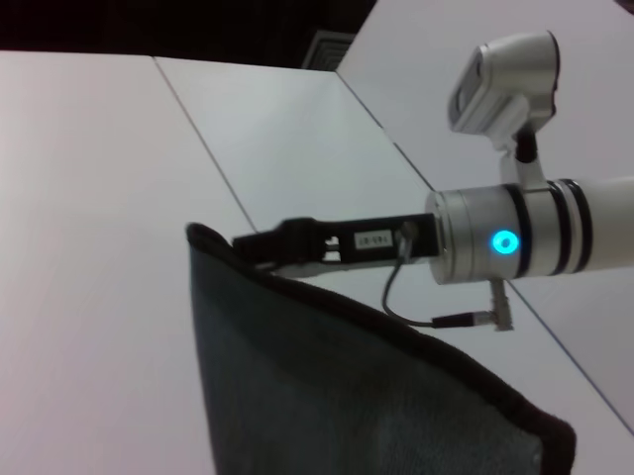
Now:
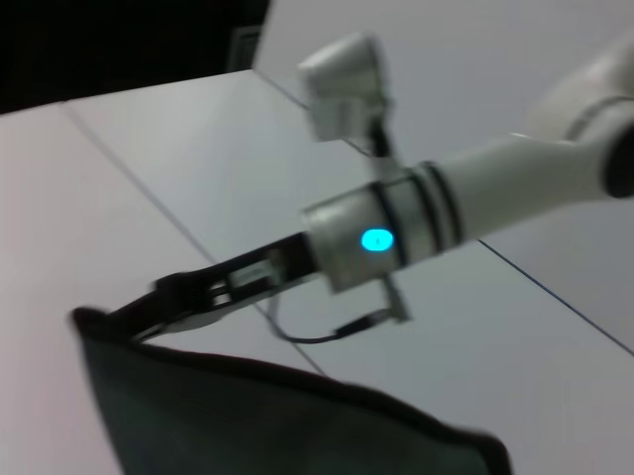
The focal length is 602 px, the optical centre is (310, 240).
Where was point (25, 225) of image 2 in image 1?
[95, 162]
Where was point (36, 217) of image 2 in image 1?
[106, 157]
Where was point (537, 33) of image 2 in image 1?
[627, 107]
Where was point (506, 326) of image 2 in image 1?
[524, 381]
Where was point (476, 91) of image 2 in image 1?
[551, 148]
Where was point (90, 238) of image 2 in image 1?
[151, 191]
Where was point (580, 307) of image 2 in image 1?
[598, 382]
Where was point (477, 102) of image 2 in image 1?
[550, 158]
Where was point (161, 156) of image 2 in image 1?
[233, 132]
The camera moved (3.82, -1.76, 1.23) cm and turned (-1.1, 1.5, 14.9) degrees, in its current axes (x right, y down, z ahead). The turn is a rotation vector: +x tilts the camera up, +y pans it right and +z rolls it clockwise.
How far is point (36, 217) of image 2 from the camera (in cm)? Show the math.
Same point in image 1: (106, 157)
Lens distortion: small
With the camera's turn undone = (106, 157) rotated by (1.1, -1.5, -14.9) degrees = (72, 202)
Shift in x = 72 - 36 = 36 px
Pixels from centre = 72 - 310 = -238 px
Depth = (focal length * move right - pixels from centre * move ahead) / shift = (602 * 3.82 - (-238) * 1.23) / 36 = (2299.64 - (-292.74)) / 36 = 2592.38 / 36 = 72.0 cm
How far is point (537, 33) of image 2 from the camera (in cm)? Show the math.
Same point in image 1: (627, 107)
Lens distortion: small
With the camera's turn undone = (627, 107) rotated by (1.1, -1.5, -14.9) degrees = (563, 22)
Shift in x = 563 - 537 = 26 px
Pixels from centre = 563 - 310 = 253 px
Depth = (focal length * move right - pixels from centre * move ahead) / shift = (602 * 3.82 - 253 * 1.23) / 26 = (2299.64 - 311.19) / 26 = 1988.45 / 26 = 76.5 cm
